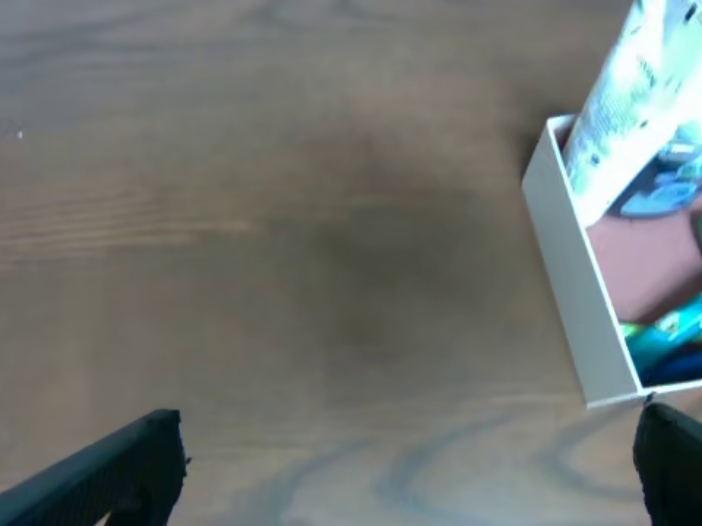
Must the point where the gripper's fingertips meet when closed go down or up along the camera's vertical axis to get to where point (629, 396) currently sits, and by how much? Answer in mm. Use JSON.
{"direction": "down", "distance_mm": 46}

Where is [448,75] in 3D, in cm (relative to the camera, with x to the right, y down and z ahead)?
(9.5, -18.2, 45.3)

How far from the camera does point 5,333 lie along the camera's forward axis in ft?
1.347

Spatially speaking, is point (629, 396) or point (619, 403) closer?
point (629, 396)

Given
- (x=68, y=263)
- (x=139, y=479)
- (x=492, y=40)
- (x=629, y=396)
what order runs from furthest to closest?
(x=492, y=40) > (x=68, y=263) > (x=629, y=396) > (x=139, y=479)

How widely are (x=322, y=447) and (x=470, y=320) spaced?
0.146 metres

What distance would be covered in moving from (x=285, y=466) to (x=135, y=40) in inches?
17.59

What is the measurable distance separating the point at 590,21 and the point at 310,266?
0.376 m

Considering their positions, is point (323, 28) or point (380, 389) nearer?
point (380, 389)

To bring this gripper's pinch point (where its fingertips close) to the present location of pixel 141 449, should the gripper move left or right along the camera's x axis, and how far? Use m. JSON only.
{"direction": "left", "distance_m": 0.044}

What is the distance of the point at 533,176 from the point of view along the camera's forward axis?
367 mm

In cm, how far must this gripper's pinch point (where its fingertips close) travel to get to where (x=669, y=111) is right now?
22.9

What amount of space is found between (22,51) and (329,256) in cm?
40.1

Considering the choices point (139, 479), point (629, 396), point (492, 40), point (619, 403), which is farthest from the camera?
point (492, 40)

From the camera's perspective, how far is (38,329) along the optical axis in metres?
0.408

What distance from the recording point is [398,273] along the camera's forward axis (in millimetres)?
388

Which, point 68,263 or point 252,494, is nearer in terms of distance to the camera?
point 252,494

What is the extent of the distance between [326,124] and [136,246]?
19.8cm

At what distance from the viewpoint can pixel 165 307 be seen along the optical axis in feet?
1.319

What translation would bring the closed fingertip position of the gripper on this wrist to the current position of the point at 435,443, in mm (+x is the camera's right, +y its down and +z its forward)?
(52, 97, 244)

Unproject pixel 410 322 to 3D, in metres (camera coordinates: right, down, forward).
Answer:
(0.048, 0.047, 0.373)

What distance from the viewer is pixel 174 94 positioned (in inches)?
18.91

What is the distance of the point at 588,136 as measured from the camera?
0.281 m

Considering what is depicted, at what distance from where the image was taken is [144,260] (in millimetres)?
419

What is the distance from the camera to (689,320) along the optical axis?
0.303 m

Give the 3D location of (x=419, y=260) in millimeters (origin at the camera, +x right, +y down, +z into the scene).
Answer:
(57, -2, 390)

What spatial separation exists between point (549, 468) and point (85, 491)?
32.9cm
